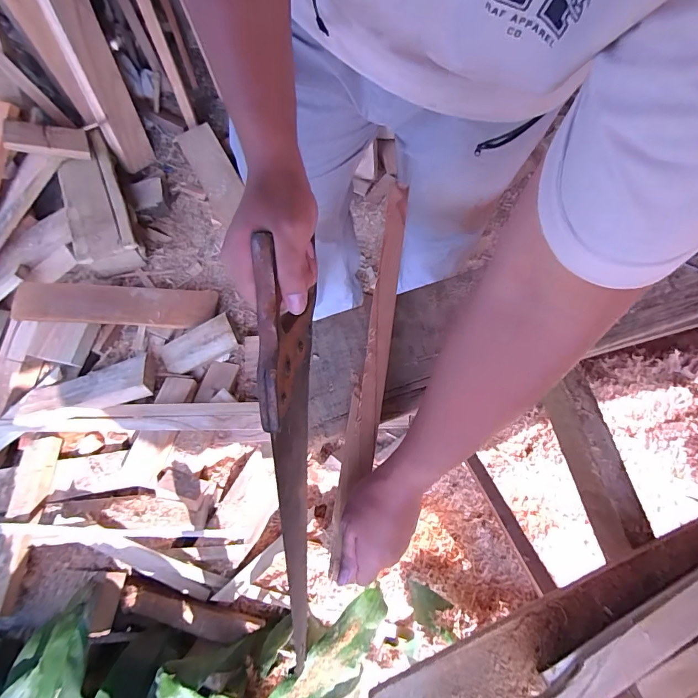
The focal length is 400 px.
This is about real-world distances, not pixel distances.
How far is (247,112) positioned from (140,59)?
1477mm

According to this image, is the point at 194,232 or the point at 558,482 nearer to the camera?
the point at 558,482

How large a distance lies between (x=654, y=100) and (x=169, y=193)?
1458 millimetres

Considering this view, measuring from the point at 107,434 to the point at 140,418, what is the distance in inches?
4.83

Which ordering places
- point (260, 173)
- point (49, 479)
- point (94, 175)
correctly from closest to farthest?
point (260, 173), point (49, 479), point (94, 175)

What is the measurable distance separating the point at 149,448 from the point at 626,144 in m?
1.088

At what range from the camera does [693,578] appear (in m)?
0.407

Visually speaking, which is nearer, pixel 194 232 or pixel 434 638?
pixel 434 638

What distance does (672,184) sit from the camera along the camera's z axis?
177mm

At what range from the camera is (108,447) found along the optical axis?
3.566 feet

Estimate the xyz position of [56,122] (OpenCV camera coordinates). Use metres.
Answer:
(-0.988, -0.766, 1.341)

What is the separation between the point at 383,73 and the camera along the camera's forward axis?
45.1 cm

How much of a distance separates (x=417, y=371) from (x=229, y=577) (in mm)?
706

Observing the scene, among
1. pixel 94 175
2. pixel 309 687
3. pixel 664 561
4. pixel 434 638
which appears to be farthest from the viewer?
pixel 94 175

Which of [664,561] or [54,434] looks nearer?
[664,561]

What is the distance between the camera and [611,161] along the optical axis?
189 mm

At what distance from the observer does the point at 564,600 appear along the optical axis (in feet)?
1.443

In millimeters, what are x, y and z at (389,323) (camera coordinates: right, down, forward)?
(54, -34, 525)

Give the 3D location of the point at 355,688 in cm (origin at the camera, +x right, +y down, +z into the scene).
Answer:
(1.4, 73.8, 86.2)

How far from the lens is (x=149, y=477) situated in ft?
3.189

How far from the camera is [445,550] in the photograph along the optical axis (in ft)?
2.989

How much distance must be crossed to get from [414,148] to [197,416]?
77.6cm

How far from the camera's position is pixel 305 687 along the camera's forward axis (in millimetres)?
650
